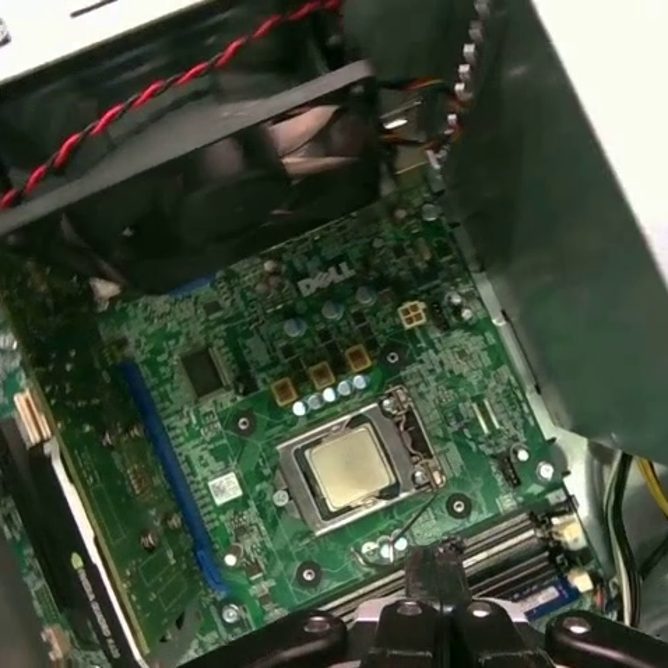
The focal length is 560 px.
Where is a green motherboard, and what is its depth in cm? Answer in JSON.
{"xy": [270, 426], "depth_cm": 25.5}
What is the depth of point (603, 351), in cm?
17.1
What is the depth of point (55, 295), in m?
0.215
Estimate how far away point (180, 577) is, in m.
0.217
